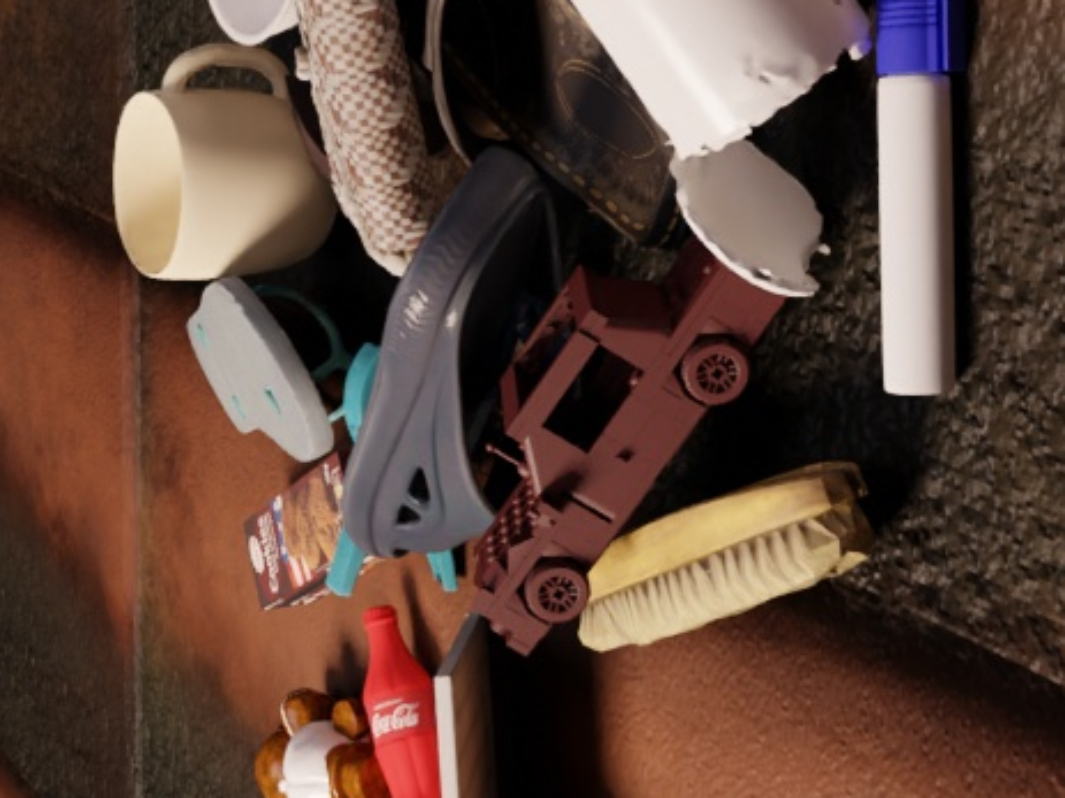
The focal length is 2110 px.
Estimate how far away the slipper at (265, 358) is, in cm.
111.2
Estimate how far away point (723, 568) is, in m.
0.765
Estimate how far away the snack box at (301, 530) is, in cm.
111.8
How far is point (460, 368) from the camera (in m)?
0.832
